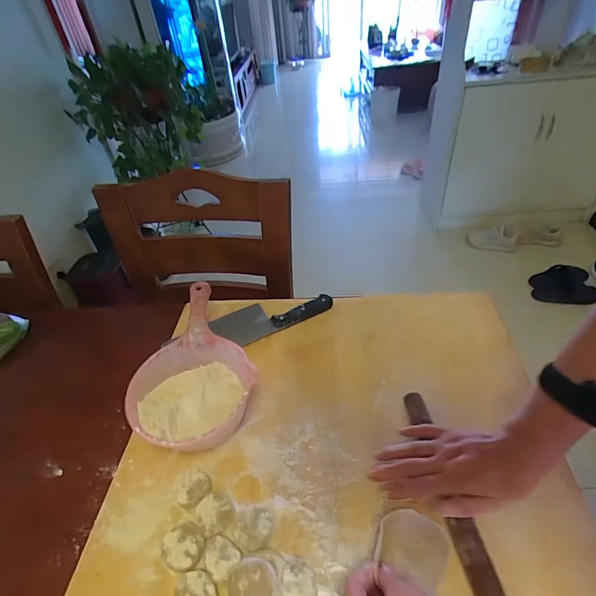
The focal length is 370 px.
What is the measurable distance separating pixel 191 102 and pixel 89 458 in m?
1.766

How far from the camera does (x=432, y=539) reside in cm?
38.3

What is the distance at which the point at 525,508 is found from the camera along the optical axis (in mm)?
397

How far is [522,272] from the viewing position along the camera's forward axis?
2047 millimetres

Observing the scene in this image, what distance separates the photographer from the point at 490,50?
2.185 metres

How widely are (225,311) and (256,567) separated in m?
0.394

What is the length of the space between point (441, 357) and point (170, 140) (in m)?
1.816

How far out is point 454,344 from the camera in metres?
0.593

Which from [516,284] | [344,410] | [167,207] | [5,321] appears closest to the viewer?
[344,410]

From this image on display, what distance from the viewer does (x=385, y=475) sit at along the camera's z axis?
0.420 meters

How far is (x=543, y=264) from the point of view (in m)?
2.049

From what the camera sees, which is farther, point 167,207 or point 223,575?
point 167,207

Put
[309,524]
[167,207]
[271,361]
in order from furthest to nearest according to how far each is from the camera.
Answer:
1. [167,207]
2. [271,361]
3. [309,524]

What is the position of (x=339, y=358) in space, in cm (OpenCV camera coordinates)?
(6.5, 9.5, 58.3)

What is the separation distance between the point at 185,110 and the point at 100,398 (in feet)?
5.400

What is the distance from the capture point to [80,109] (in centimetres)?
165.1

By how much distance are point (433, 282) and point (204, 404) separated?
1858 millimetres

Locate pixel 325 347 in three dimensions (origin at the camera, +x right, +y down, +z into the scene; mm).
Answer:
(45, 80, 602)

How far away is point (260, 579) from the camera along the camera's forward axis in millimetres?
360

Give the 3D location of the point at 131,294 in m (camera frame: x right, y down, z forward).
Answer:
(-0.803, -0.018, 1.788)

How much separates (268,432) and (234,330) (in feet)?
0.649

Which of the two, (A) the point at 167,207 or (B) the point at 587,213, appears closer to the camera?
(A) the point at 167,207

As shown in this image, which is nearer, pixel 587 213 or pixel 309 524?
pixel 309 524
